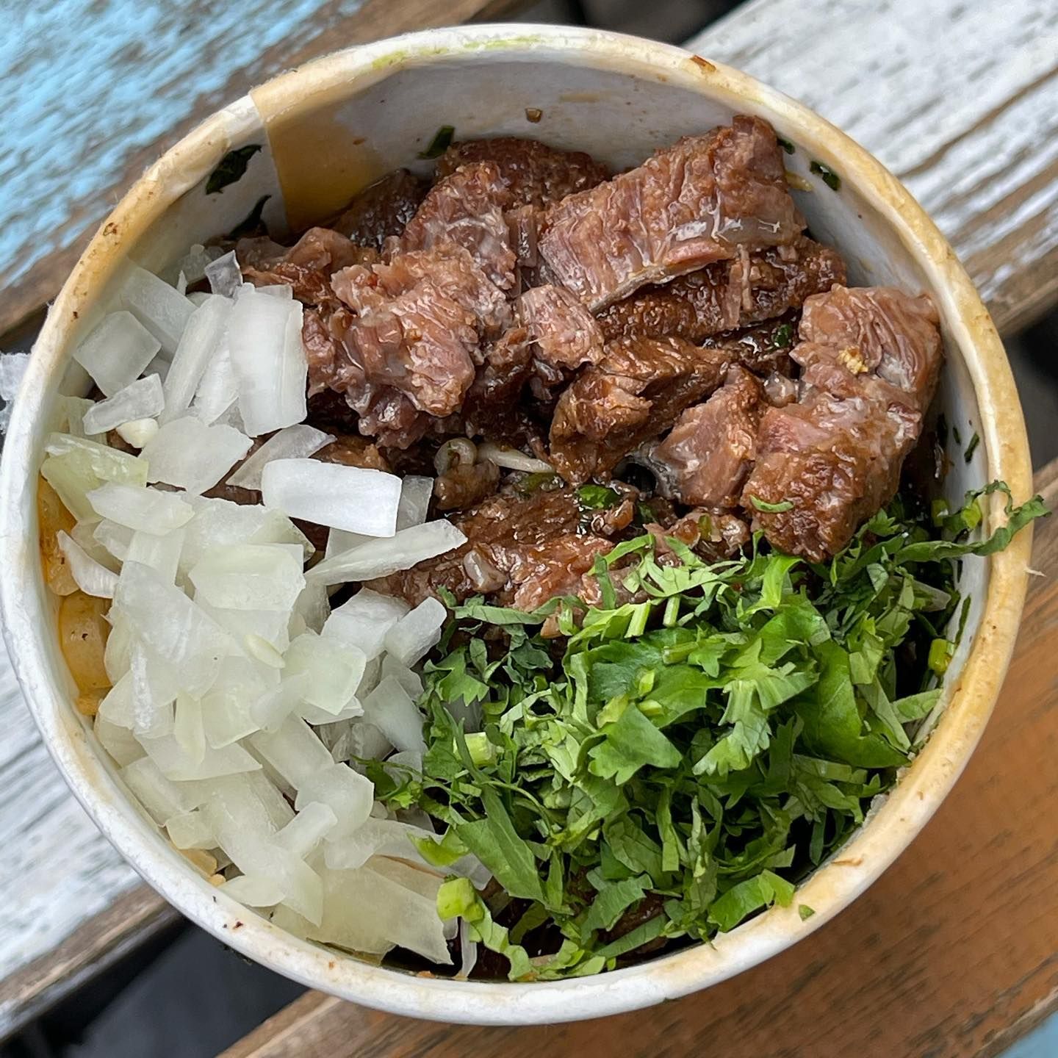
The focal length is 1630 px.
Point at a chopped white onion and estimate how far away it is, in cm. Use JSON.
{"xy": [389, 555], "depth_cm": 19.4}
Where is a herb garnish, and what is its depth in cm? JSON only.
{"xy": [682, 731], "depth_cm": 18.6}
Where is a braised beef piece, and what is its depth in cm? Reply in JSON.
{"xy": [844, 417], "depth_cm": 19.1}
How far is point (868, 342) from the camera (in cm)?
19.1
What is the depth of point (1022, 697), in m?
0.225
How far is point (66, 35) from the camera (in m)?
0.230
